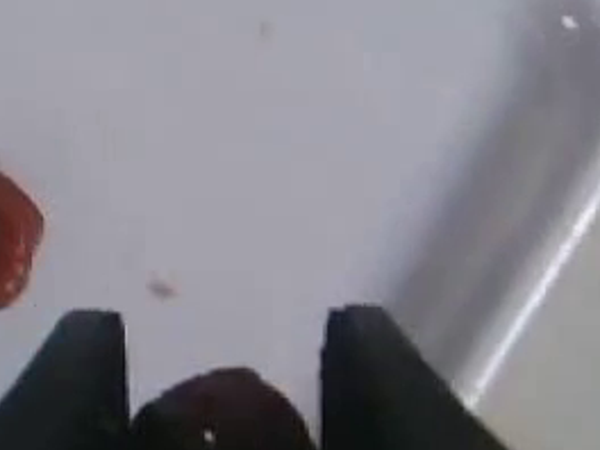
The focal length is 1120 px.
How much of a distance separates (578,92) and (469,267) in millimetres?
36

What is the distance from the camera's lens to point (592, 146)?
196mm

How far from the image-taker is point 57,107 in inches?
7.72

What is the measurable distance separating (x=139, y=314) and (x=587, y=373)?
0.082 m

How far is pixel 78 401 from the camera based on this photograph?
0.315 feet

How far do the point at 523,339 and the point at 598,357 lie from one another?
0.014 metres

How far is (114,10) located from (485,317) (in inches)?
3.33

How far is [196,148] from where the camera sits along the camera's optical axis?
19.9 cm

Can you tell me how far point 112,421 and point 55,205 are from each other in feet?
0.330

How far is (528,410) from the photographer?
0.703 feet

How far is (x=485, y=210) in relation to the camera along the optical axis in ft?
0.665

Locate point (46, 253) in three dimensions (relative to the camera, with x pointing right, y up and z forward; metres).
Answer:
(-0.046, -0.005, 0.202)

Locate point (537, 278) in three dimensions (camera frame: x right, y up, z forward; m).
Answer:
(0.041, -0.009, 0.201)

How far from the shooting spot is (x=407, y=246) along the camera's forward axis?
0.205m

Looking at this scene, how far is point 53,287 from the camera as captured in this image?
20.4cm

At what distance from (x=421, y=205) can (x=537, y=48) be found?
34mm

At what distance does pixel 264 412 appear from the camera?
0.120 meters

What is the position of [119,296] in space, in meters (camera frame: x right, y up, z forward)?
(-0.033, -0.013, 0.205)
